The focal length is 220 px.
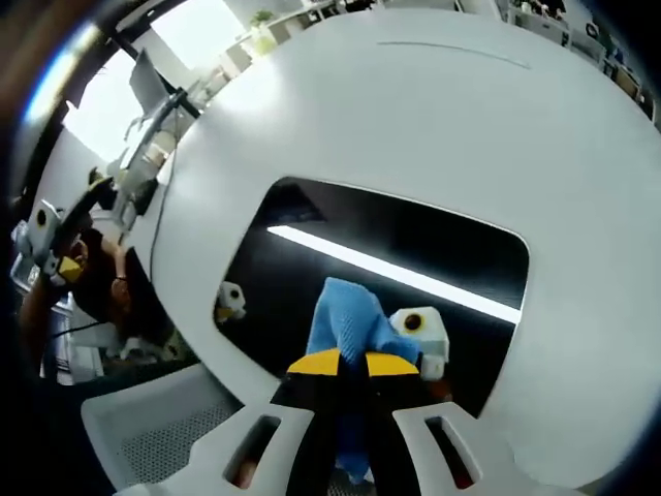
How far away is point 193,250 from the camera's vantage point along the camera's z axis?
0.727 feet

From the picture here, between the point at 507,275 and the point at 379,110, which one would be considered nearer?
the point at 507,275

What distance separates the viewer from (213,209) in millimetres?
231

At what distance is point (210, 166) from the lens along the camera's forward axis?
0.896ft

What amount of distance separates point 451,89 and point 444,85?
13 millimetres

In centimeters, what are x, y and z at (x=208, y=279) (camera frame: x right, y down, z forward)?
(-14.2, 2.8, 19.7)

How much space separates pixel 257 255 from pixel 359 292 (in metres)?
0.10

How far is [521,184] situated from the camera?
0.420ft

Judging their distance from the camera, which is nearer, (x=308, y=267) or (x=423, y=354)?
(x=423, y=354)

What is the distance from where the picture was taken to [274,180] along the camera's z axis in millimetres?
207

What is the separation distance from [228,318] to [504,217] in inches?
9.41

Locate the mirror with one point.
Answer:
(392, 289)

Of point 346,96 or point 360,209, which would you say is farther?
point 346,96

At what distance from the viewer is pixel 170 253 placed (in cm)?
24.3

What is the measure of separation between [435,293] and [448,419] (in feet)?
0.28

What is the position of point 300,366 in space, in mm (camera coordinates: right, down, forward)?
(-19, 51, 87)

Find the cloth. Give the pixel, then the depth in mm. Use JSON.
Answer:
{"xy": [351, 320], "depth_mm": 111}

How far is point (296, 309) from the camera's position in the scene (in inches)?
5.96

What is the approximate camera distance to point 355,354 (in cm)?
10.0
